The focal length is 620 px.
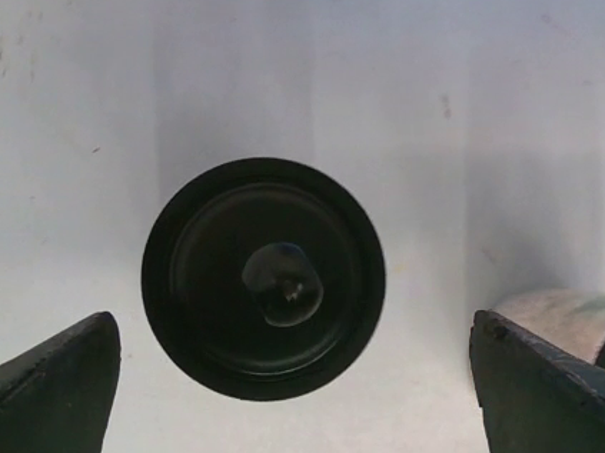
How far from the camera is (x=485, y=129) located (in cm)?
28.0

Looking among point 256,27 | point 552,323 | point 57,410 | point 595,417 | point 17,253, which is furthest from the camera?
point 256,27

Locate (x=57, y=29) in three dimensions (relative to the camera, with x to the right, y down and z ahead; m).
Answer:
(-0.100, -0.081, 0.254)

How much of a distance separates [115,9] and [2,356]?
0.490 feet

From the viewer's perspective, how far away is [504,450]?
12.3 centimetres

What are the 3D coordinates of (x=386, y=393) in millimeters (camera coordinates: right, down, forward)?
(37, 73, 266)

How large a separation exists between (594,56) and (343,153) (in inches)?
5.12

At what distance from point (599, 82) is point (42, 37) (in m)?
0.249

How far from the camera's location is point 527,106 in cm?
28.4

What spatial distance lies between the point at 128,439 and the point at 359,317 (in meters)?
0.141

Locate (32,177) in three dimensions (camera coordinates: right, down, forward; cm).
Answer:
(-11.0, -2.0, 24.9)

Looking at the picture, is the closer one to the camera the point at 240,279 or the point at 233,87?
the point at 240,279

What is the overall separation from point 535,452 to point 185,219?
9.3cm

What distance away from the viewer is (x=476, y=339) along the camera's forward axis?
14.3 centimetres

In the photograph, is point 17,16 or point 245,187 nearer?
point 245,187

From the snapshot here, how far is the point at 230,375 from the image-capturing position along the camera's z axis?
0.149 m

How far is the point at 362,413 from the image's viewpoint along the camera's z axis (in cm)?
26.4

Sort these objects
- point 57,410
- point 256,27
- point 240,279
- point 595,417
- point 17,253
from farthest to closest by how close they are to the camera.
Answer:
1. point 256,27
2. point 17,253
3. point 240,279
4. point 57,410
5. point 595,417

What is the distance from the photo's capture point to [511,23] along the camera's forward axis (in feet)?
0.937

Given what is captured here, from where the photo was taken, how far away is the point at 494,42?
0.284m

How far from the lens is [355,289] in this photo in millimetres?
156

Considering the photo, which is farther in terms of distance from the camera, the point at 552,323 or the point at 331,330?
the point at 552,323
